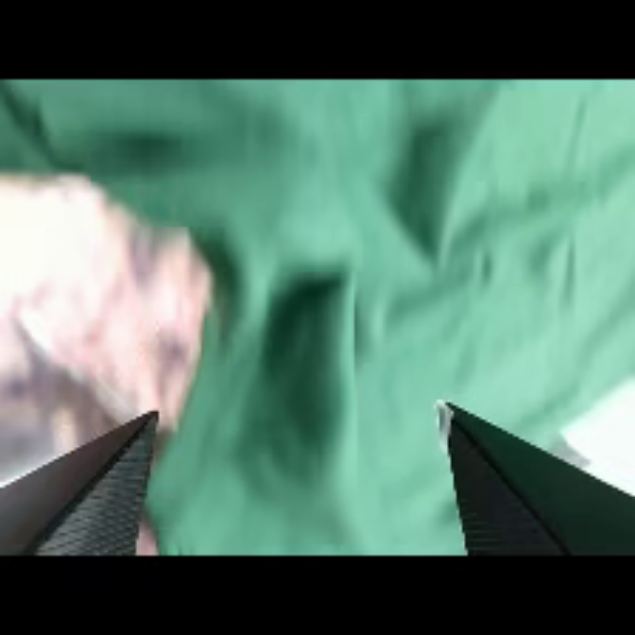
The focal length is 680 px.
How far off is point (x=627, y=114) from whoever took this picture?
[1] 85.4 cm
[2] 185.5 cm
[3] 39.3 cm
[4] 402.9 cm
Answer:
3
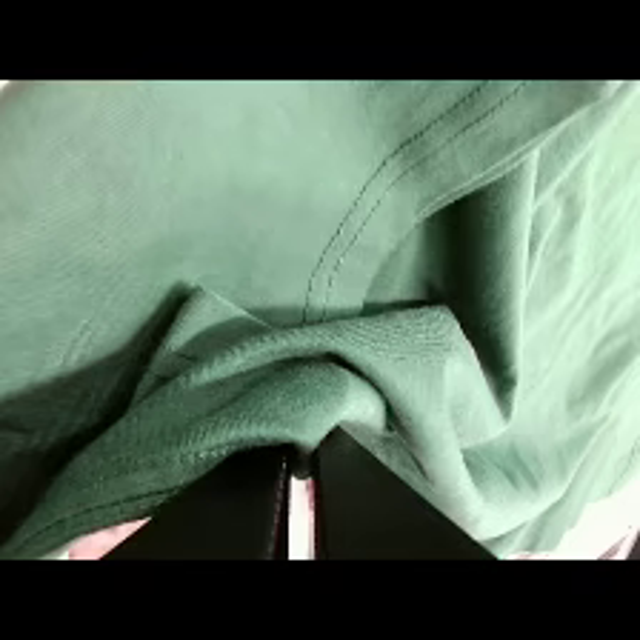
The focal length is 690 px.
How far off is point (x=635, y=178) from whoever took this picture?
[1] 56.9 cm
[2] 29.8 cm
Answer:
2
